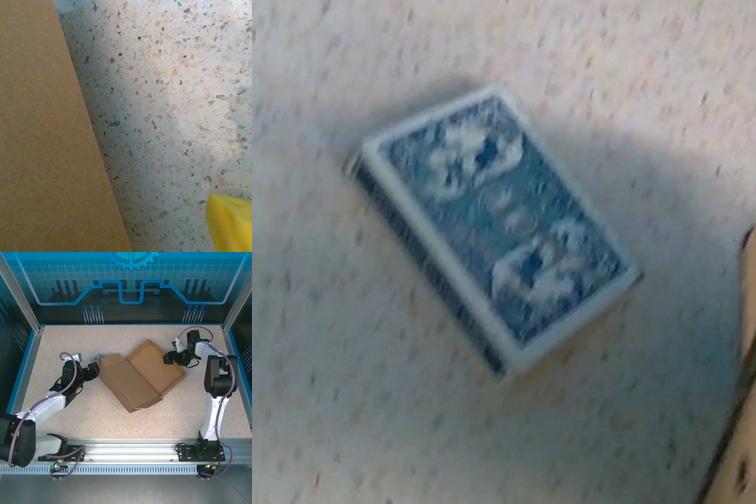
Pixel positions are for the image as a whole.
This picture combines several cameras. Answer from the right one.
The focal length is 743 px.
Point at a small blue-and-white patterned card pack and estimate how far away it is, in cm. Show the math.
Location: (494, 227)
Endpoints: (415, 115), (573, 331)
Apparent size = sqrt((573 - 415)**2 + (331 - 115)**2) = 268 px
Actual size ~ 9.0 cm
Depth = focal length * actual size / apparent size = 743 * 9.0 / 268 = 25.0 cm
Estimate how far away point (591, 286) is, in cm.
25.1
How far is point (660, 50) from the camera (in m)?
0.353
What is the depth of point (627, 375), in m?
0.265
